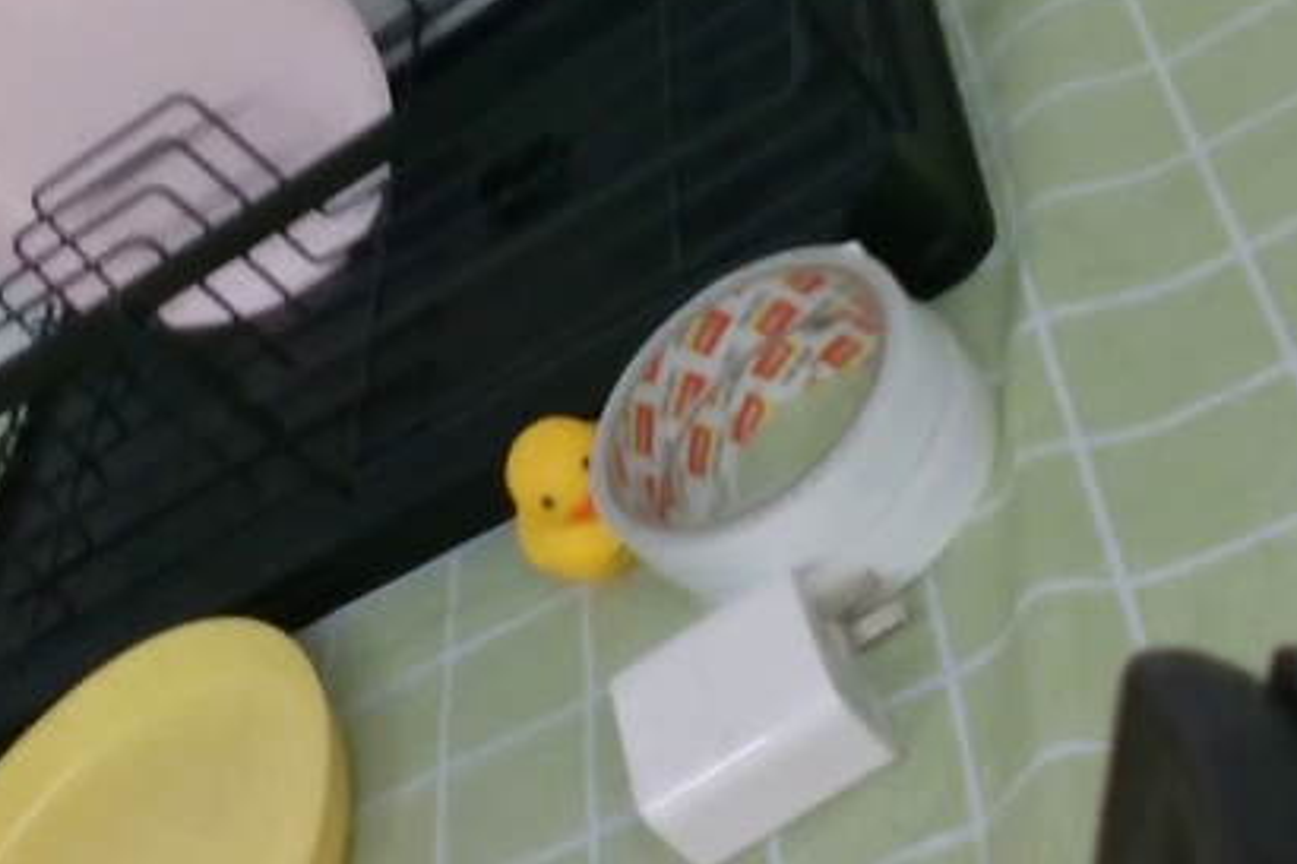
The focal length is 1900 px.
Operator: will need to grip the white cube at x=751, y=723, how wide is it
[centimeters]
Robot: about 5.2 cm
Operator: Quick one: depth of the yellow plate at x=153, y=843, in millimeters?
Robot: about 534 mm
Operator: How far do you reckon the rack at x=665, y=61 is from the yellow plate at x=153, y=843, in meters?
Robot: about 0.273 m
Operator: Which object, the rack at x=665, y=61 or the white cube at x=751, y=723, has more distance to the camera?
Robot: the rack
